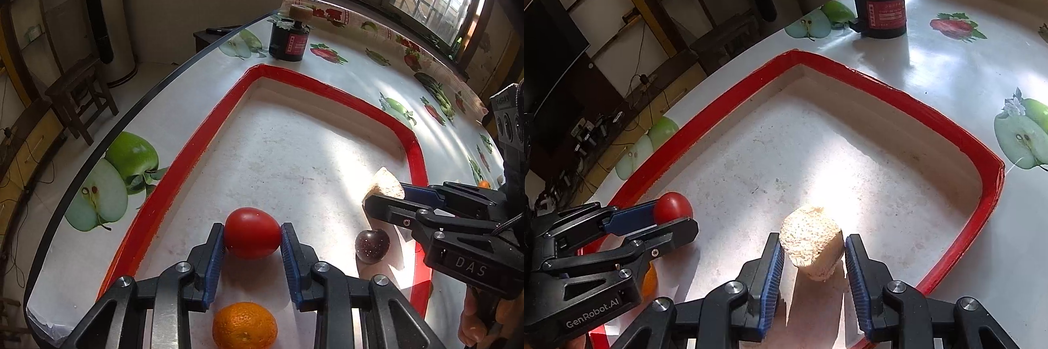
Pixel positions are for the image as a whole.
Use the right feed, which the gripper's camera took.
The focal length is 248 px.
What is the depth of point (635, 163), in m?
0.22
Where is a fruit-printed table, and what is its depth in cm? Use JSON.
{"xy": [967, 68], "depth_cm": 18.9}
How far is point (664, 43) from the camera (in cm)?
144.5
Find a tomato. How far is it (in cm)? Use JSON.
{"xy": [673, 205], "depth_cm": 15.4}
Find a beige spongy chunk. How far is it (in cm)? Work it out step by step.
Position in the image: (812, 249)
Endpoints: (790, 261), (836, 223)
Apparent size = sqrt((836 - 790)^2 + (261 - 223)^2) = 60 px
Real size ≈ 2.8 cm
Depth = focal length * real size / apparent size = 248 * 2.8 / 60 = 11.6 cm
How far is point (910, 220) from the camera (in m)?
0.14
